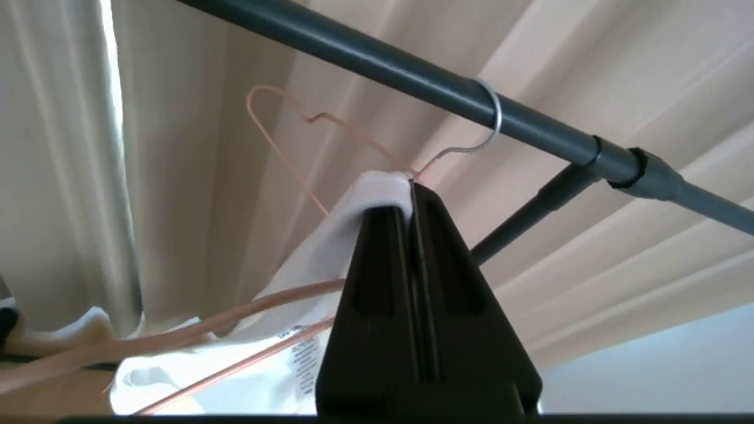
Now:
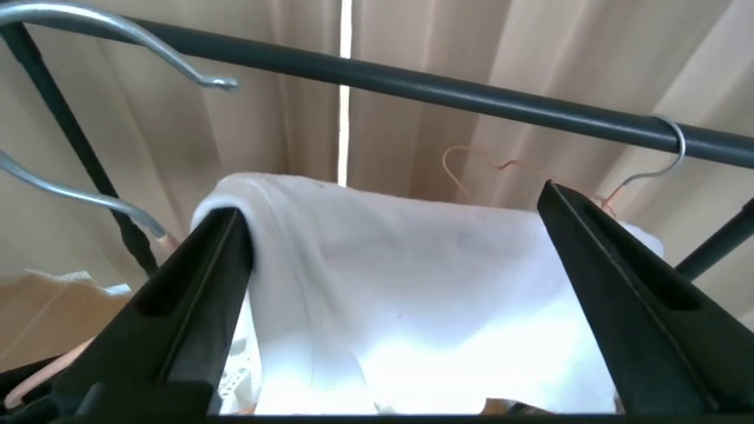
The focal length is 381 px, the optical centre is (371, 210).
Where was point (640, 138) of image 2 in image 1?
[461, 106]
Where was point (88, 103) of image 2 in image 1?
out of view
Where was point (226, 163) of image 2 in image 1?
out of view
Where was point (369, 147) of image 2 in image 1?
[151, 73]
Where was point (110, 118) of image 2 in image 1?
out of view
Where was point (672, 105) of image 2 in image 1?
[491, 79]
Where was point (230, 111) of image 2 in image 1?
out of view
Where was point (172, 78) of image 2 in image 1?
out of view
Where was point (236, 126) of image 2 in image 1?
out of view
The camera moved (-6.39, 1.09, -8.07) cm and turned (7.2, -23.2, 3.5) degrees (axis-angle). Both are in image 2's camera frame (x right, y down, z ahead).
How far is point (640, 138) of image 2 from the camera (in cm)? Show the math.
Same point in image 1: (461, 106)
Lens distortion: small
Without the rotation = (461, 106) rotated by (-7.2, 23.2, -3.5) degrees = (640, 130)
Parallax in y = 130 − 138 = -8 px, too small to triangulate
Depth ≈ 28.3 cm
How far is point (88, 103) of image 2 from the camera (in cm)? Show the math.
Same point in image 1: out of view, so can't triangulate
Depth ≈ 57.5 cm
